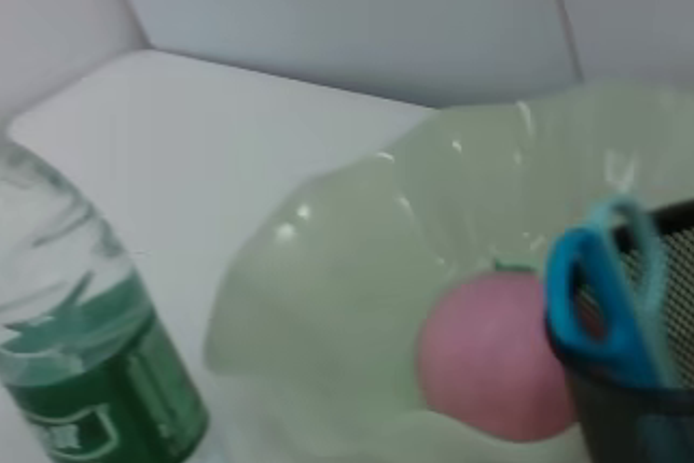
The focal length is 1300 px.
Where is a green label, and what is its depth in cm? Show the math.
Location: (121, 423)
Endpoints: (46, 451), (189, 381)
Size in pixels = √((189 − 46)² + (451 − 381)²) = 159 px
True size ≈ 5.5 cm
Depth = focal length × true size ÷ size in pixels = 1300 × 5.5 ÷ 159 = 45.0 cm
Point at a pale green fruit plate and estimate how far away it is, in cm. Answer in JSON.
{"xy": [326, 298], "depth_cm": 52.6}
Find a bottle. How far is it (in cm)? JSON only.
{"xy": [52, 304], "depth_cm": 42.3}
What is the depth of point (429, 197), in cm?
55.1
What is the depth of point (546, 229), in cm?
54.1
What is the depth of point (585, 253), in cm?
34.1
